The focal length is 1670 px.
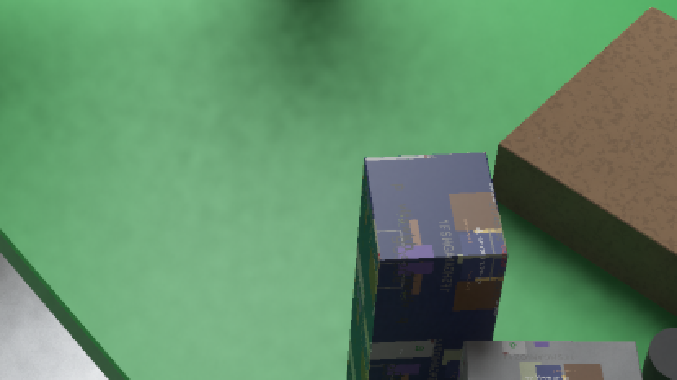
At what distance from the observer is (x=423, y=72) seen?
1278 millimetres

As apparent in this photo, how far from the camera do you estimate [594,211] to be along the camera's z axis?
1.13 metres

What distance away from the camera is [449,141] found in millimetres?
1233

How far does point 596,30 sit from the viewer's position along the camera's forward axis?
1.31m

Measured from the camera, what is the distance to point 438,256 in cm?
87.4

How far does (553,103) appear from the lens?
118.3cm

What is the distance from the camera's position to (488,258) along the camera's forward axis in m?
0.88

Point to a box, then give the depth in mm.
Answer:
[418,305], 904 mm
